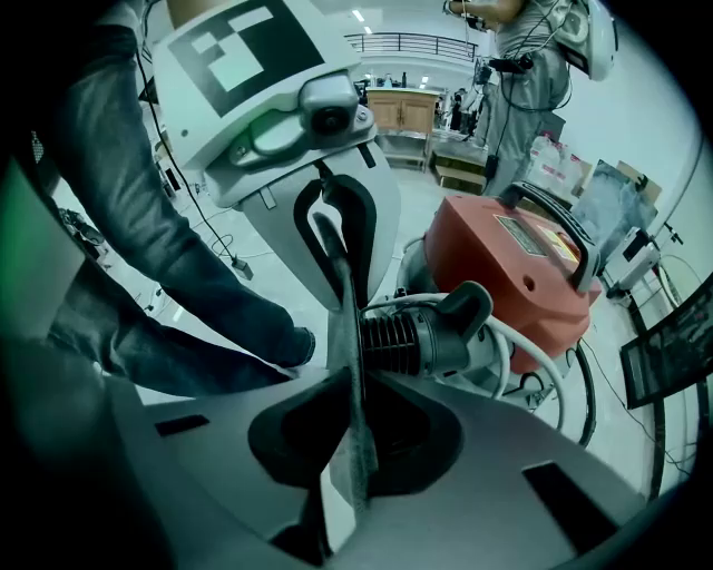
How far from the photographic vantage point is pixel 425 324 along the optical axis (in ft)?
0.398

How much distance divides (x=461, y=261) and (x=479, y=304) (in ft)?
0.190

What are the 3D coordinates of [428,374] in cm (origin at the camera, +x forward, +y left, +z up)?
(11.7, -5.4, -6.9)

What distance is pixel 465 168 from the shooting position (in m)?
1.310

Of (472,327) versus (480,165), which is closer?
(472,327)

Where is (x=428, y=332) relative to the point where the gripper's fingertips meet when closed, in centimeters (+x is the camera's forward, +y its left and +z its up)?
(1.1, -5.8, 1.9)

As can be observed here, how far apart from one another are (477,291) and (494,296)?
3.9 centimetres

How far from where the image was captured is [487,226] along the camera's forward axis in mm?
127

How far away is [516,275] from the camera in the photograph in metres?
0.095

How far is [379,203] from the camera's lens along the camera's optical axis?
0.340ft

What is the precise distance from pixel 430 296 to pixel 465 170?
1.949 meters

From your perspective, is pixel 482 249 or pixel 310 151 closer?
pixel 310 151

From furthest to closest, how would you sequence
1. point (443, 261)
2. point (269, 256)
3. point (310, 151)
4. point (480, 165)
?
point (480, 165)
point (269, 256)
point (443, 261)
point (310, 151)

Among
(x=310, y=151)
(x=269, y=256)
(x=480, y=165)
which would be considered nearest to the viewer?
(x=310, y=151)

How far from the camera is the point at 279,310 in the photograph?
0.389 metres

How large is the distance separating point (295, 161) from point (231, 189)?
4.3 cm

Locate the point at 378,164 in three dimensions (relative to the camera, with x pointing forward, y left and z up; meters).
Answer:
(0.094, -0.012, 0.080)

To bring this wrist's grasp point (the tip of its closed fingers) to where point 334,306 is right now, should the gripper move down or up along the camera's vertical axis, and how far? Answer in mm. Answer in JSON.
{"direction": "up", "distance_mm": 38}

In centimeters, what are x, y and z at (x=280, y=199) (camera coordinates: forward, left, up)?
(8.9, 4.8, 5.3)

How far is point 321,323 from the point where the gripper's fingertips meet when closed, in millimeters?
516

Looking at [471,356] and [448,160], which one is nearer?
[471,356]

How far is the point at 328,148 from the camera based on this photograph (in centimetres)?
8.3

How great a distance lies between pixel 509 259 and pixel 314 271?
0.483 ft

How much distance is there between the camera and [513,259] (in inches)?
4.09

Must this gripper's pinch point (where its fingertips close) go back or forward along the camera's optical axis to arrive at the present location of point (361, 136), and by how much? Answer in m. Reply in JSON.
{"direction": "back", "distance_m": 0.021}

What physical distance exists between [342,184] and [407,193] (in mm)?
1302

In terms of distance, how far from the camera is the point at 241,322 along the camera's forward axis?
301 millimetres
